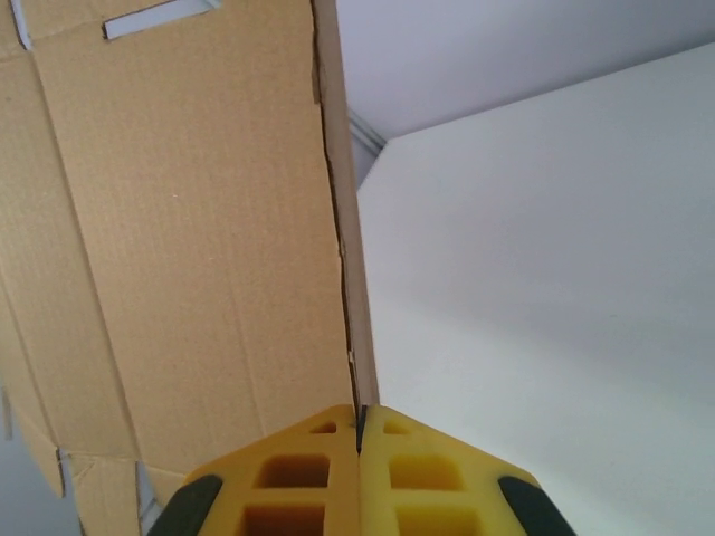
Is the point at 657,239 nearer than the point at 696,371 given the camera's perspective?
No

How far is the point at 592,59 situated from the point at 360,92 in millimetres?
401

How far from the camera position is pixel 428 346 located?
47.2 centimetres

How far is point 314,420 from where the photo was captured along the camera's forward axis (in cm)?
8.3

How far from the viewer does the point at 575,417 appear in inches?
12.36

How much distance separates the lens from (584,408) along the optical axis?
12.31 inches

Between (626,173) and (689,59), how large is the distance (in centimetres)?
13.5

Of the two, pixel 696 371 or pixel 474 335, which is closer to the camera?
pixel 696 371

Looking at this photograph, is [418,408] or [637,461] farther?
[418,408]

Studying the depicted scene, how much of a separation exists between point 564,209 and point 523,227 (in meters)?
0.045

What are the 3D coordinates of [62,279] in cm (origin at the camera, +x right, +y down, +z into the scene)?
(-11.7, 0.5, 17.0)

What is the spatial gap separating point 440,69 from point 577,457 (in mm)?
539

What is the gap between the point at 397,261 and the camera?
616mm

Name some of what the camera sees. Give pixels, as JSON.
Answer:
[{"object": "paper box", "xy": [190, 246]}]

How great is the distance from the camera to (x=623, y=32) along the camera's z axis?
45.6cm

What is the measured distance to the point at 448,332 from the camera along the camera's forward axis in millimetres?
461

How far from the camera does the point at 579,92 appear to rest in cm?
51.4

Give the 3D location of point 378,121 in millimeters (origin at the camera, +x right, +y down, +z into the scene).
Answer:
(35, -284, 847)
